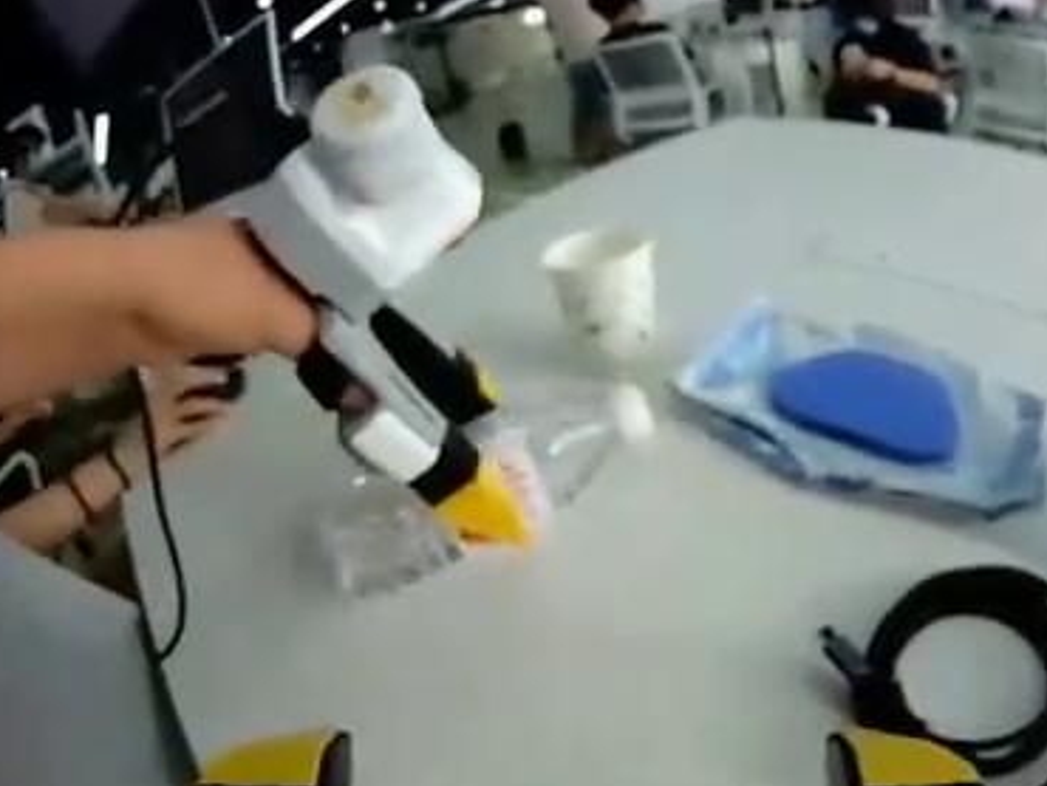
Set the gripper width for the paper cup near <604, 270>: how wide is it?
about 6.0 centimeters
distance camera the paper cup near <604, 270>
about 33.8 centimeters
